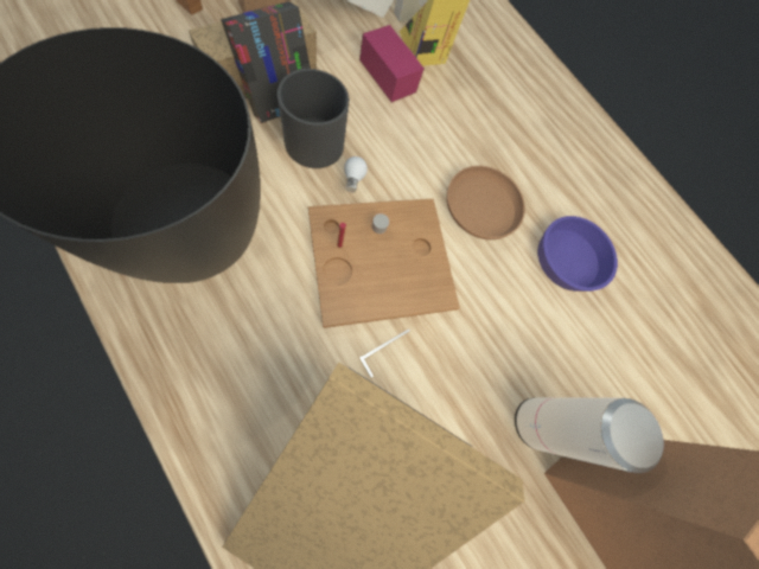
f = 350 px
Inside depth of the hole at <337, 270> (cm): 0.6
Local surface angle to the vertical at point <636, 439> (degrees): 90
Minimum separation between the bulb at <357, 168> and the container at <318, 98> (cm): 1.5
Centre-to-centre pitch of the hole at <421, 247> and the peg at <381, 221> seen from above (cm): 5.6
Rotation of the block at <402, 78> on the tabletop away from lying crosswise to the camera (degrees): 56
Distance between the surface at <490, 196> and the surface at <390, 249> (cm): 16.6
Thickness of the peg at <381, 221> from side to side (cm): 1.9
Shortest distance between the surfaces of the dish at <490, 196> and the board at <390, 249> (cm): 1.6
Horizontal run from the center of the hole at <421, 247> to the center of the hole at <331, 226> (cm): 10.9
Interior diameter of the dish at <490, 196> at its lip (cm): 10.2
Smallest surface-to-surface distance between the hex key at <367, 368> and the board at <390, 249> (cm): 1.4
